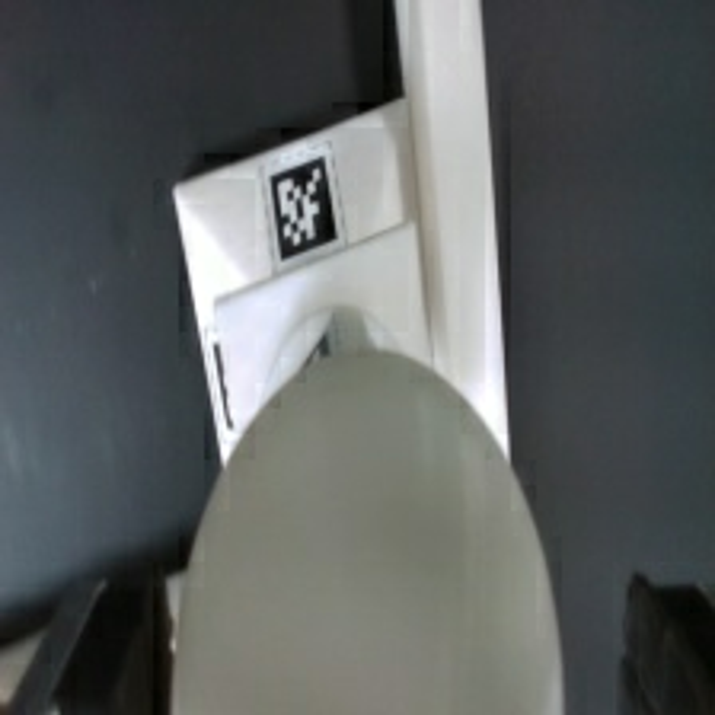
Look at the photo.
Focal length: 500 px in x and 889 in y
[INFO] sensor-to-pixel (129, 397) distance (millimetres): 192
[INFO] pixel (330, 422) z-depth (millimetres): 79
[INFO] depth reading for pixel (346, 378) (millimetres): 81
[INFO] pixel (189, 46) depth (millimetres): 177
